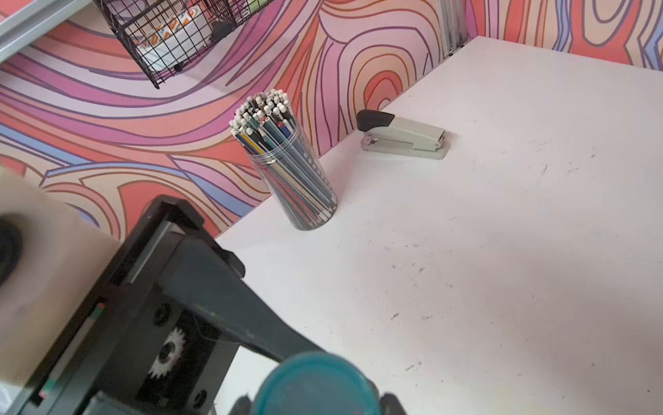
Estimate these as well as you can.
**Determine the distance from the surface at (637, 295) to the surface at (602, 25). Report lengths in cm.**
Around 38.1 centimeters.

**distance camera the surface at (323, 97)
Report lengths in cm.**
68.7 centimeters, roughly.

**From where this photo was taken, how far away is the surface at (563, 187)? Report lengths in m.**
About 0.422 meters.

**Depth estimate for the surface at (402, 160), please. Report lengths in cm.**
About 56.0 centimeters from the camera.

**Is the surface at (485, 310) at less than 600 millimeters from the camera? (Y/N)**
Y

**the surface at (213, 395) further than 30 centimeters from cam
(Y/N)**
N

